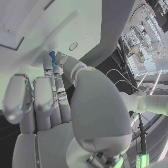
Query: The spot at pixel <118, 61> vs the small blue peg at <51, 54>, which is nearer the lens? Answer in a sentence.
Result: Weighing the spot at pixel <118, 61> against the small blue peg at <51, 54> for camera distance, the nearer is the small blue peg at <51, 54>.
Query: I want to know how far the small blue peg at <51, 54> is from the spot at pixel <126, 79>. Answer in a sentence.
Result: A string stretched from the small blue peg at <51, 54> to the spot at pixel <126, 79> would measure 27.0 inches.
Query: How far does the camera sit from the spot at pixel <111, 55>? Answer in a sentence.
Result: The distance from the camera to the spot at pixel <111, 55> is 26.4 inches.
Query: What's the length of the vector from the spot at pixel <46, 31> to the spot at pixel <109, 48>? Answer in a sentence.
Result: The direct distance between the spot at pixel <46, 31> and the spot at pixel <109, 48> works out to 15.7 inches.
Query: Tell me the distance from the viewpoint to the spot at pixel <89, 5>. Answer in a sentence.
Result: From the viewpoint of this photo, the spot at pixel <89, 5> is 3.4 inches away.
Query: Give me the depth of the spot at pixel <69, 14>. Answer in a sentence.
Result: The estimated depth of the spot at pixel <69, 14> from the camera is 3.2 inches.
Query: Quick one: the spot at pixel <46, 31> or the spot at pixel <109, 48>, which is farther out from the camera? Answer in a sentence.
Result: For the spot at pixel <109, 48> versus the spot at pixel <46, 31>, the deeper object is the spot at pixel <109, 48>.
